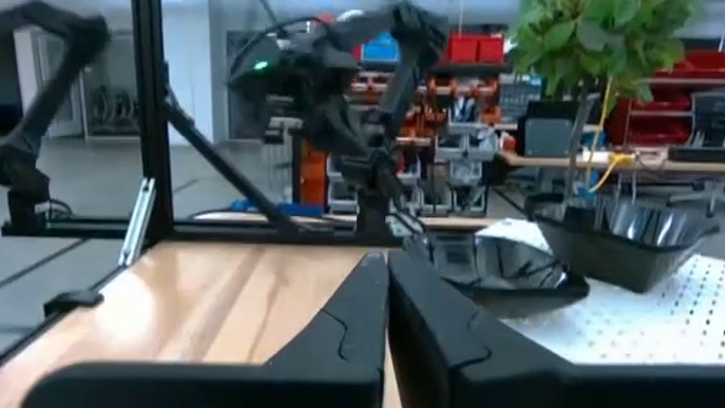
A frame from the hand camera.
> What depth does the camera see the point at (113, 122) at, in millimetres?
4492 millimetres
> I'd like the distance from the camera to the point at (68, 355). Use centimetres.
44.1 centimetres
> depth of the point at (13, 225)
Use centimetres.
77.7 centimetres
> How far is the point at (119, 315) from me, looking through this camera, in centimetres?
52.4 centimetres
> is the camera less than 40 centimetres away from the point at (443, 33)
No
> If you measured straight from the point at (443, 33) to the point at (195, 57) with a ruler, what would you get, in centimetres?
452.9 centimetres
